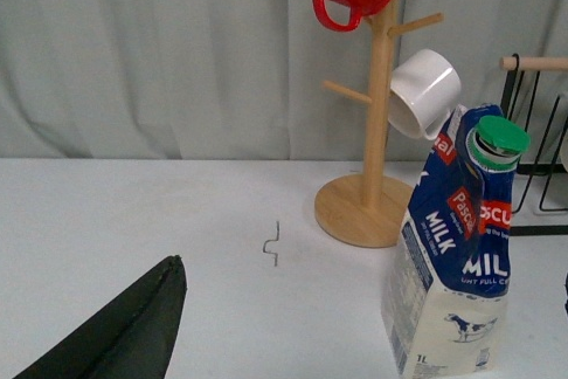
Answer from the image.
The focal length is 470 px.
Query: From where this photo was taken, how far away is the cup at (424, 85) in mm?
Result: roughly 465 millimeters
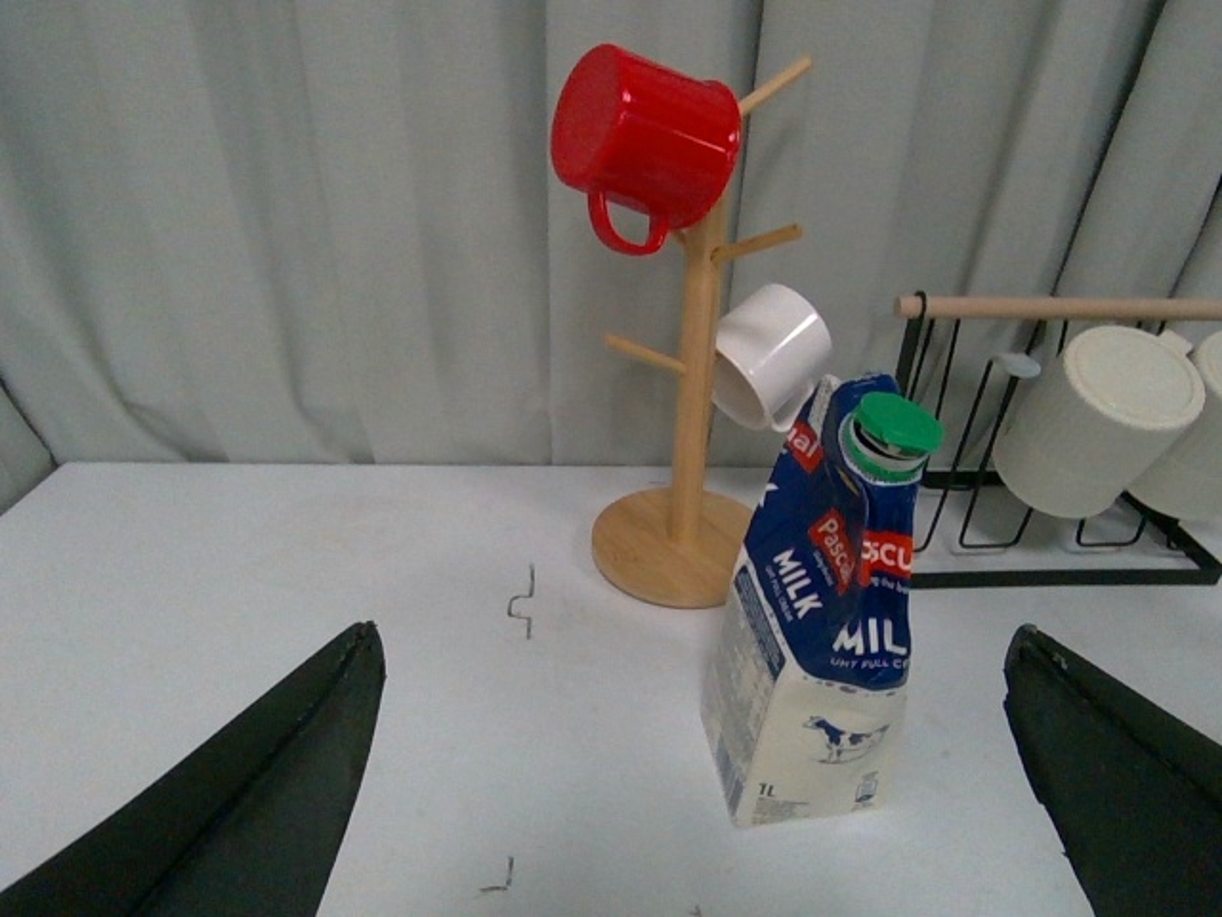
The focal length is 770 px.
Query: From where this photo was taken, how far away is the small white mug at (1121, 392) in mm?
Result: roughly 417 millimeters
